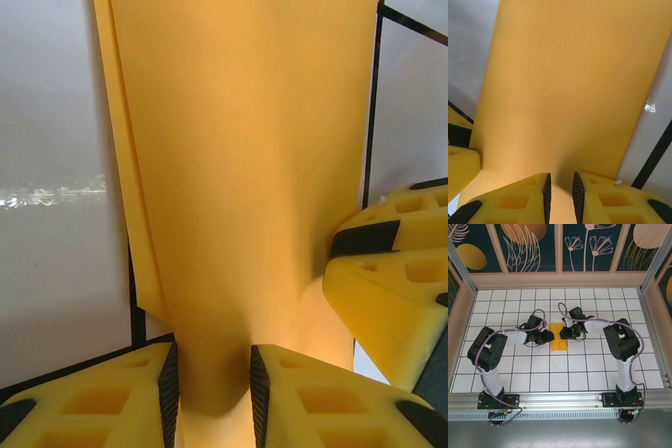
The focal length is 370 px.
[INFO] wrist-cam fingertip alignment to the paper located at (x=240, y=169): right by 0.6 cm, then up by 4.3 cm
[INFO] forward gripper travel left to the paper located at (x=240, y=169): 2.3 cm
